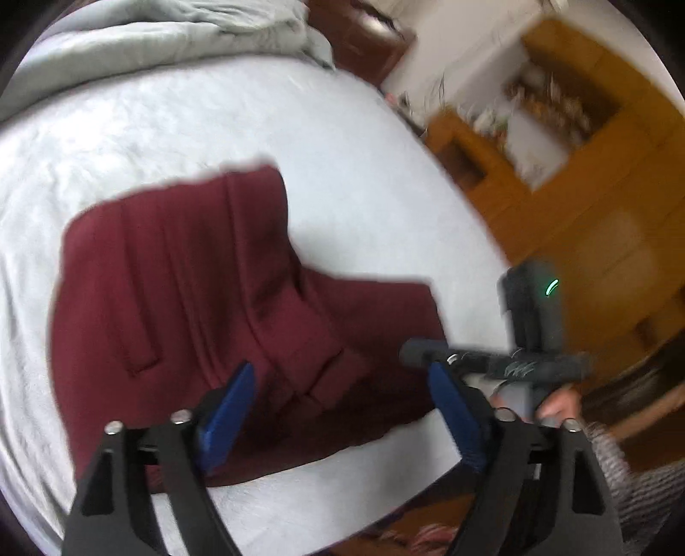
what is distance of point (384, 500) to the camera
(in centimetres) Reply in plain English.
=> Seen from the camera, point (384, 500) lies at a depth of 17.4 cm.
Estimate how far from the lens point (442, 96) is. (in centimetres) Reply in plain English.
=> In this image, the depth of point (442, 96) is roughly 176.0 cm.
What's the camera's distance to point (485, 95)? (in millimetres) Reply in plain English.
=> The depth of point (485, 95) is 1727 mm.
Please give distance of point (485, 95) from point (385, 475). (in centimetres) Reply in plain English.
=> From point (485, 95) to point (385, 475) it is 291.9 cm.
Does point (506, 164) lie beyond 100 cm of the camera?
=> yes
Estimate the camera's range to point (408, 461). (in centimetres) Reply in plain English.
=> The range from the camera to point (408, 461) is 20.7 cm.
